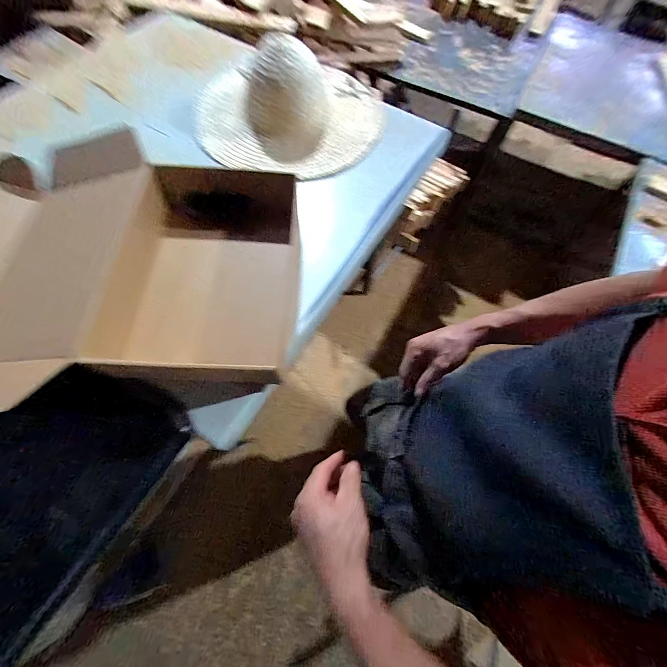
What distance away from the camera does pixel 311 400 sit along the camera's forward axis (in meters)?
1.37

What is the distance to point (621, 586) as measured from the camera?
5.72 inches

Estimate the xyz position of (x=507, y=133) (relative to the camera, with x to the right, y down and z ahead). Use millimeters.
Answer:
(1044, -1198, 1781)

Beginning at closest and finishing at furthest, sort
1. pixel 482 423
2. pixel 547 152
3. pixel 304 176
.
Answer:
1. pixel 482 423
2. pixel 304 176
3. pixel 547 152

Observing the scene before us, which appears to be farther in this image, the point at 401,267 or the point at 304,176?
the point at 401,267

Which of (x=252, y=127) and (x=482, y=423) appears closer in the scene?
(x=482, y=423)

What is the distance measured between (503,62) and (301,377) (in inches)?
66.75

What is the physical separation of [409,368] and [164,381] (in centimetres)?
37.0

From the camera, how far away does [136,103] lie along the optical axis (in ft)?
2.25

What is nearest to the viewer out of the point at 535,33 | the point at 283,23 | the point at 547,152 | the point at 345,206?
the point at 345,206

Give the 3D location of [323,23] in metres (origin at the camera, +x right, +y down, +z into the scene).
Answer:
(-0.036, -1.083, 1.041)

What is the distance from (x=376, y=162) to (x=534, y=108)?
151.9 cm

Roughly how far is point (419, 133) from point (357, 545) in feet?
2.77

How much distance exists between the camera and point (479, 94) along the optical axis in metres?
1.27

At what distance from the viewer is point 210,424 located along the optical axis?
1.421 feet

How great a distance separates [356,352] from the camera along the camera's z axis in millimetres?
1475

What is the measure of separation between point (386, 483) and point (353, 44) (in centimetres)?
149.9

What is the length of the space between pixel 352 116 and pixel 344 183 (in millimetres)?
192

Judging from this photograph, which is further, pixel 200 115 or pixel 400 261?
pixel 400 261

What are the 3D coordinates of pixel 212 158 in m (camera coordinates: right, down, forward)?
(-0.259, -0.373, 0.634)

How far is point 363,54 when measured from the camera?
1.17 meters

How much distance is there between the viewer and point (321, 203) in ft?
2.24

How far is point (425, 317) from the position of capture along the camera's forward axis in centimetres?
161.1
